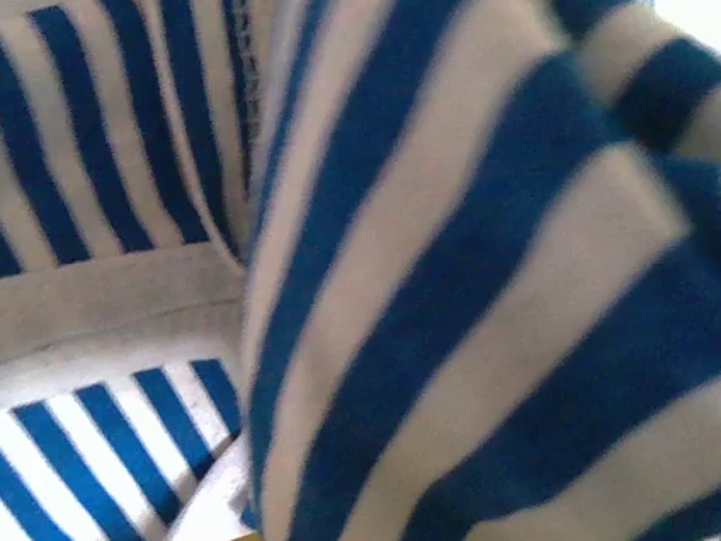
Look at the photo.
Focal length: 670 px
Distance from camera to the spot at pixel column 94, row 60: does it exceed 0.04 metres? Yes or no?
Yes

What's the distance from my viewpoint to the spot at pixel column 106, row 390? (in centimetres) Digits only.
12

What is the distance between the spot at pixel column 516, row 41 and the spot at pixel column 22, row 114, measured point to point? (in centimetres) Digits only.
8

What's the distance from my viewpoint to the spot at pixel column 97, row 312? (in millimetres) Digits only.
115

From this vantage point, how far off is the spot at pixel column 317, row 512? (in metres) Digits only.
0.06

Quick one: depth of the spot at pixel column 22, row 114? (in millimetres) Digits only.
101

